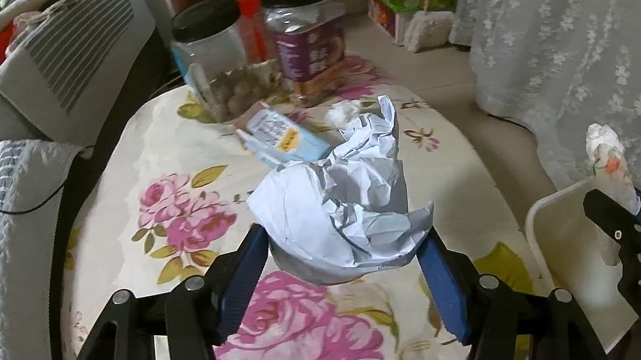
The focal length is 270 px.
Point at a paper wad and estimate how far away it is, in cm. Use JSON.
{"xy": [343, 204], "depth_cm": 9.2}
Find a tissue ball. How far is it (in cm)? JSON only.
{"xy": [343, 111], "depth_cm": 32.1}
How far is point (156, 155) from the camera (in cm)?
34.2
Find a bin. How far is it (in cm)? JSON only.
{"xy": [565, 253], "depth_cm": 37.6}
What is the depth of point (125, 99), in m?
0.616
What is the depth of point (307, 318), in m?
0.218
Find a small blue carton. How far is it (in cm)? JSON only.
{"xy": [286, 138], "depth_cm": 30.5}
